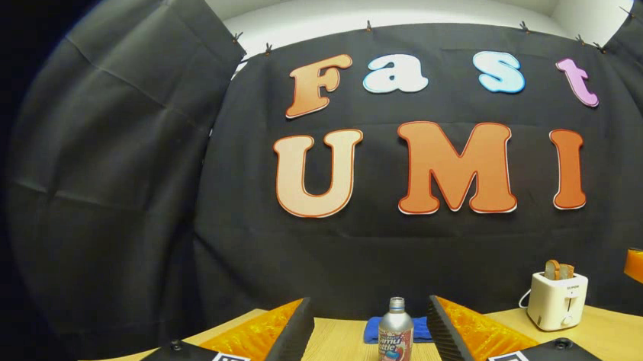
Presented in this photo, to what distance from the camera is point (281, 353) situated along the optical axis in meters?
0.084

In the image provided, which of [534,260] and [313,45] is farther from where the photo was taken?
[313,45]

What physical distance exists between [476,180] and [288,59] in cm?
103.0

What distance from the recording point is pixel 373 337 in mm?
476

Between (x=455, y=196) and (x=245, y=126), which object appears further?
(x=245, y=126)

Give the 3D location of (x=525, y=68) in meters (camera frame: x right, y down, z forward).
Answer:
(0.788, -0.558, 0.633)

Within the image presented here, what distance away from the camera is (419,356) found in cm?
35.2

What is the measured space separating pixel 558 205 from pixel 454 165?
0.392 m

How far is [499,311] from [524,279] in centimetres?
14.5

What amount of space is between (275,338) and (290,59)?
4.069ft

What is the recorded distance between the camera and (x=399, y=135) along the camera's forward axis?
2.365ft

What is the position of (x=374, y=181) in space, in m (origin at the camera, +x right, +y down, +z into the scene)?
(0.155, 0.003, 0.708)

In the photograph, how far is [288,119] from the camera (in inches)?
36.24

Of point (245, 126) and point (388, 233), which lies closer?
point (388, 233)

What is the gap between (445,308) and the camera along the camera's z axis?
10.8cm

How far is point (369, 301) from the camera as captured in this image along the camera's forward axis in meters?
0.630

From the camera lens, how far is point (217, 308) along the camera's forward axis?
71.7cm

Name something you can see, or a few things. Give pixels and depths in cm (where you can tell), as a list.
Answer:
- toaster [558, 299]: 28.2 cm
- water bottle [395, 347]
